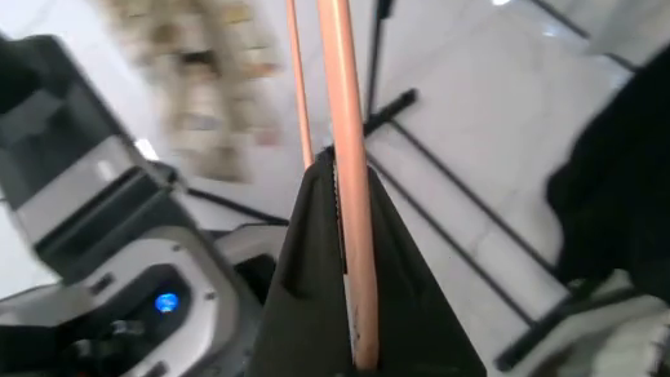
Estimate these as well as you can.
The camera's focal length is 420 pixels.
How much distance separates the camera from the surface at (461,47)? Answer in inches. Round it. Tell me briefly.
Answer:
The distance between the lens and the surface at (461,47) is 58 in.
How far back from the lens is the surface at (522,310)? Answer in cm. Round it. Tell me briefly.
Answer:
The distance between the lens and the surface at (522,310) is 111 cm.
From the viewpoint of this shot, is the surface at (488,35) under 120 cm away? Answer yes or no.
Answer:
No.
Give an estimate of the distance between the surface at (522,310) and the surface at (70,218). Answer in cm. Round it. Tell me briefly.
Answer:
The real-world distance between the surface at (522,310) and the surface at (70,218) is approximately 106 cm.
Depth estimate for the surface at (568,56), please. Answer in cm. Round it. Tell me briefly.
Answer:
Along the camera's viewing axis, the surface at (568,56) is 145 cm out.
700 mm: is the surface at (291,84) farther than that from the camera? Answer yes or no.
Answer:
Yes.
